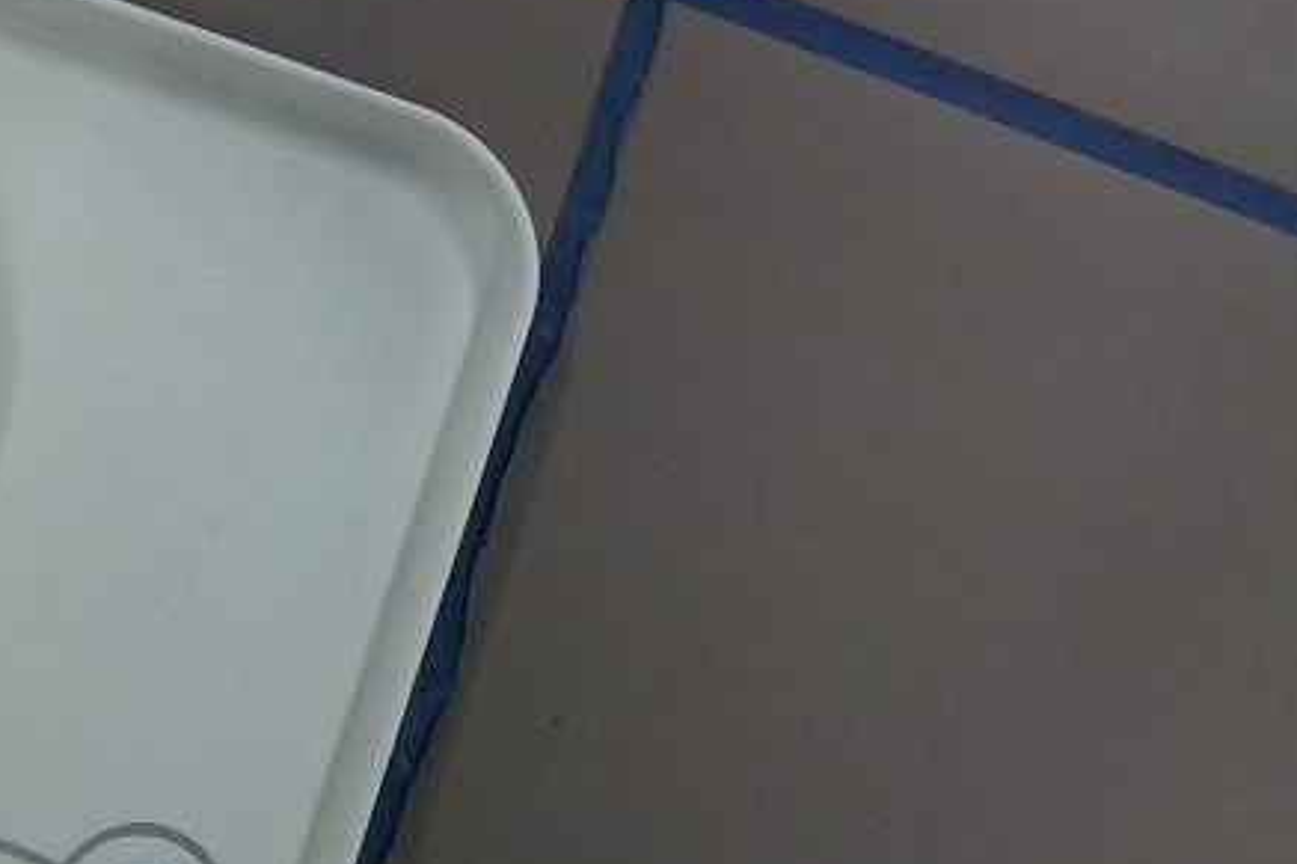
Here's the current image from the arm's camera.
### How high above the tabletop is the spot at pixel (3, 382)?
0.0 centimetres

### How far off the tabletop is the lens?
29.7 centimetres

